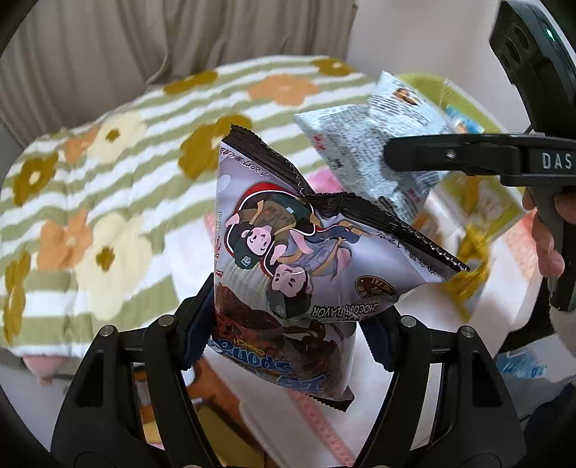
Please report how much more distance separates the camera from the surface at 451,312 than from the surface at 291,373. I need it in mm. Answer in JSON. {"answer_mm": 136}
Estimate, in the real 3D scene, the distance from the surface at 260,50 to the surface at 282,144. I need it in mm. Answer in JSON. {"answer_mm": 800}
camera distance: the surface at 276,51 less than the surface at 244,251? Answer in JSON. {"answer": false}
